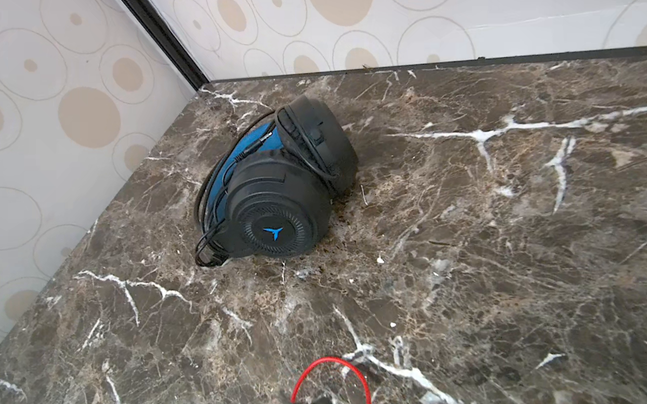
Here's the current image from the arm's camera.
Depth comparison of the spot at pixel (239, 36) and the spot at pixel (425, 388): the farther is the spot at pixel (239, 36).
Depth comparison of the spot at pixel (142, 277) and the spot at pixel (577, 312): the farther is the spot at pixel (142, 277).
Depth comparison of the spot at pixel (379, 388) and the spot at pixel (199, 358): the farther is the spot at pixel (199, 358).
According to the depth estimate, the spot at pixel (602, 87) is 30.4 centimeters from the camera.
